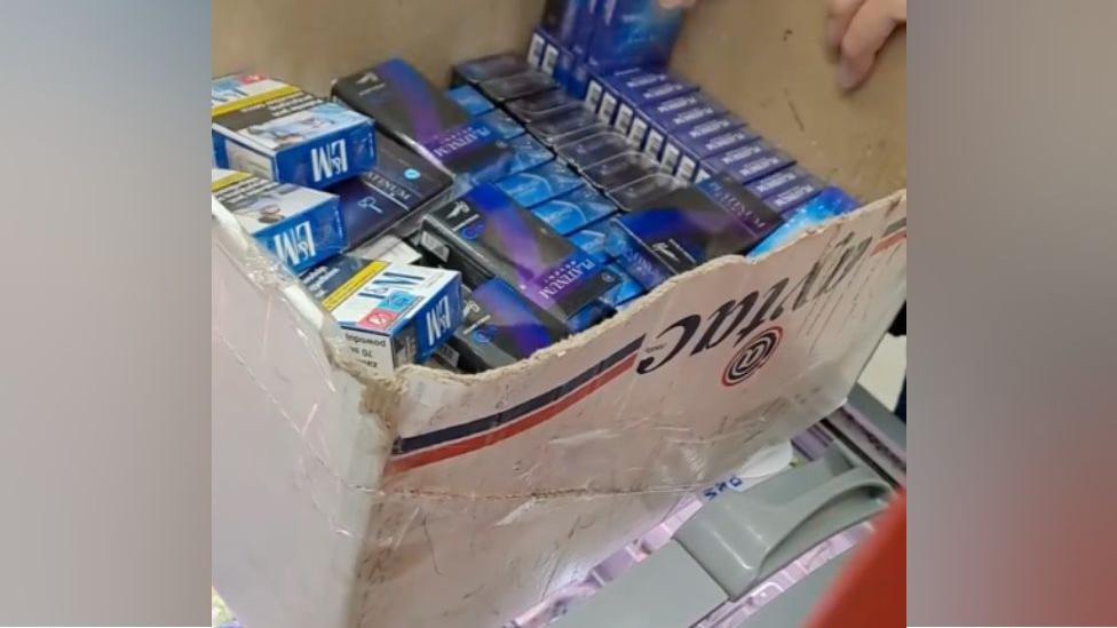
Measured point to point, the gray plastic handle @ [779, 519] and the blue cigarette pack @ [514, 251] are 7.5 in apart.
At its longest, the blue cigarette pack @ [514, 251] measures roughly 3.8 in.
